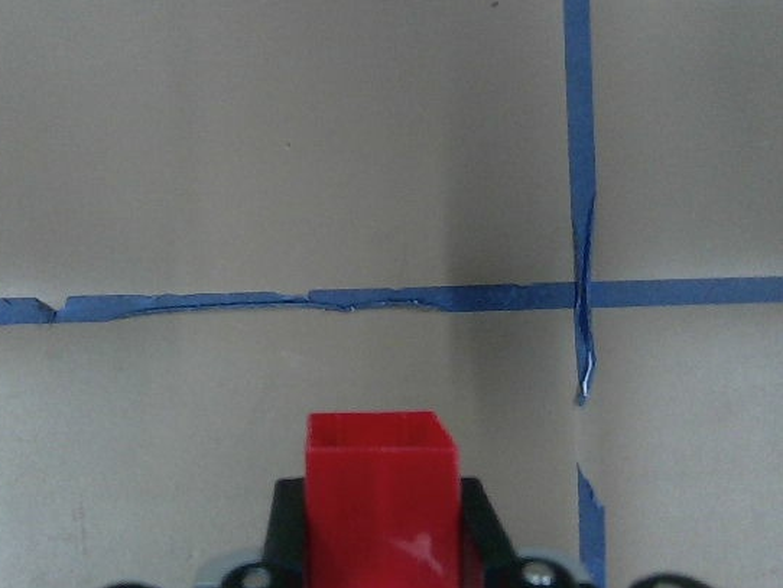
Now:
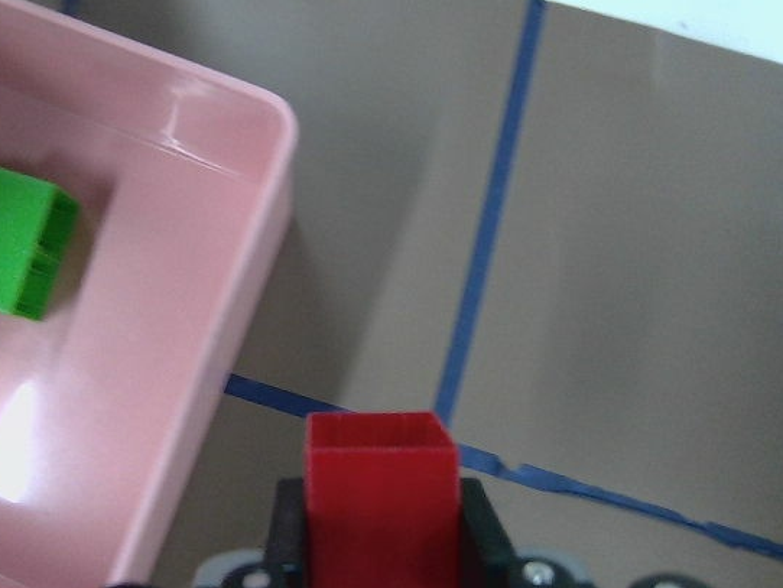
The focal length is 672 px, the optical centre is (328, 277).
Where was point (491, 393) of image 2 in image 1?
[12, 230]
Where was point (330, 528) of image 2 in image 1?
moved
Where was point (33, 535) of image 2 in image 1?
out of view
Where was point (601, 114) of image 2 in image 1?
out of view
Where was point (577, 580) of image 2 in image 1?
on the gripper
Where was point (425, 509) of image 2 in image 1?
moved
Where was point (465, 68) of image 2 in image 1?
out of view
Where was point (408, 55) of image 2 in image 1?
out of view
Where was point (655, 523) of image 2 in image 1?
[253, 323]
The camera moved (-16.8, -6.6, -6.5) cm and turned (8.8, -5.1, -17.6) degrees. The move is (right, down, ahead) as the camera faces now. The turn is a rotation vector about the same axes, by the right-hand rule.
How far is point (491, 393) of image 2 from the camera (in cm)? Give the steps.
In image 1: (12, 230)
Lens distortion: small
Corrected for the turn = (12, 230) rotated by (-8.8, 5.1, 17.6) degrees = (96, 251)
Shift in x = 96 − 491 = -395 px
Pixels from centre = 96 − 328 = -232 px
Depth = (focal length × move right − pixels from centre × move ahead) / shift = (672 × (-16.8) − (-232) × (-6.5)) / (-395) = (-11289.6 − 1508) / (-395) = -12797.6 / (-395) = 32.4 cm
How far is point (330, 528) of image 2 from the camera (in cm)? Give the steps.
In image 1: it moved, so can't triangulate
Depth by eye ≈ 13.4 cm
